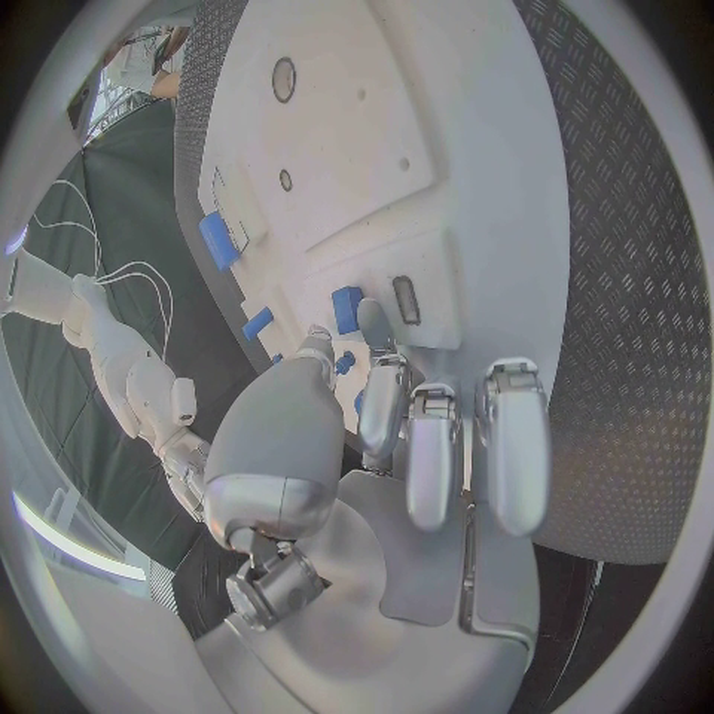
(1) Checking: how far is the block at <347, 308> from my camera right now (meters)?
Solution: It's 0.120 meters away.
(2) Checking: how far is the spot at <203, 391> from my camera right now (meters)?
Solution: It's 0.820 meters away.
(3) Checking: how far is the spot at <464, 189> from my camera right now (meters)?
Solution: It's 0.062 meters away.
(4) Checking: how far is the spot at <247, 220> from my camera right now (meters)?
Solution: It's 0.147 meters away.
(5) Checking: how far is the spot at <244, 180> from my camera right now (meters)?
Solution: It's 0.134 meters away.
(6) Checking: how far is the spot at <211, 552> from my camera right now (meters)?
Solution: It's 0.748 meters away.
